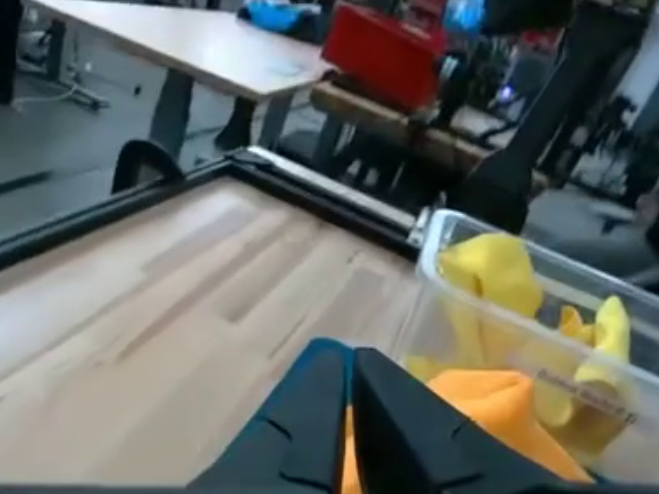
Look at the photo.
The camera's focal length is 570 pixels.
[request] Which has the larger distance to the camera, the surface at (2, 18) or the surface at (18, 219)?
[reply] the surface at (2, 18)
[request] The surface at (248, 174) — depth?
[reply] about 0.86 m
[request] Tell me how far into the scene the surface at (209, 179) sits, measured from the camera.
[reply] about 0.80 m
[request] How much distance separates the camera from the surface at (612, 190)?
[reply] about 1.92 m
